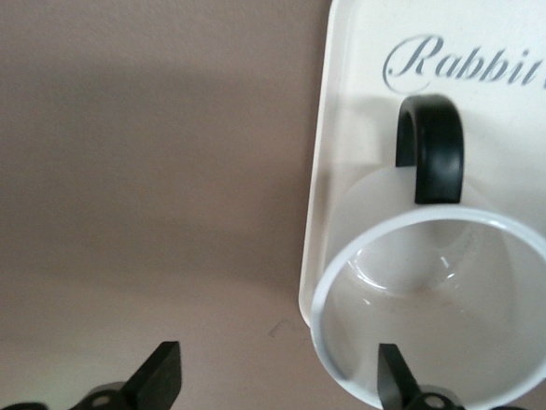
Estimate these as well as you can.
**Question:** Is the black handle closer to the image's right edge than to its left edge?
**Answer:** yes

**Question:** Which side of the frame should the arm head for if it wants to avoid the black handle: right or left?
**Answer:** left

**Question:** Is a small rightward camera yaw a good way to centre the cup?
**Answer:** yes

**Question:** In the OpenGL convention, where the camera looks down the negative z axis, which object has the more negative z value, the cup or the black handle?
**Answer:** the cup

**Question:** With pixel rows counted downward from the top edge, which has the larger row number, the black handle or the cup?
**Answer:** the cup

